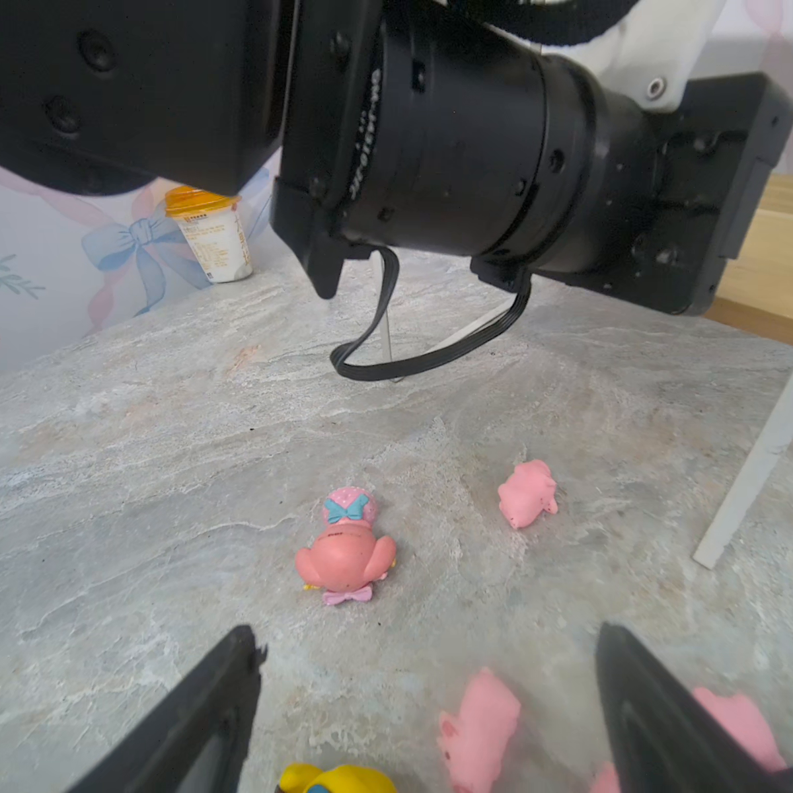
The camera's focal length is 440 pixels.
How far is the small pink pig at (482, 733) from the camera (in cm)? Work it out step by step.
True size ≈ 3.1 cm
Edges: (439, 719), (507, 742)
Size in the image = √((507 - 439)² + (742 - 719)²) = 72 px
Distance = focal length · true size / size in the image = 440 · 3.1 / 72 = 18.9 cm
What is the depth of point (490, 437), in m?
0.37
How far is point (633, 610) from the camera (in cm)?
25.8
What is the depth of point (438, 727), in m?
0.22
